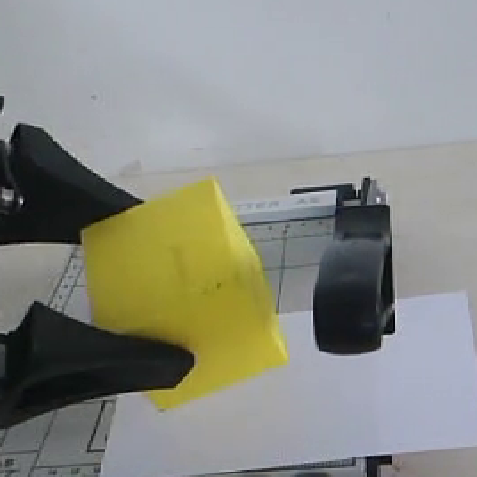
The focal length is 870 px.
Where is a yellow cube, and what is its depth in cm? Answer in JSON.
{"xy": [173, 267], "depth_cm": 30.8}
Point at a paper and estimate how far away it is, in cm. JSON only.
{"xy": [410, 397], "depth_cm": 38.0}
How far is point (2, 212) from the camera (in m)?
0.31
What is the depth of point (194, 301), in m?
0.30
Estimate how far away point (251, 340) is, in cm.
31.7
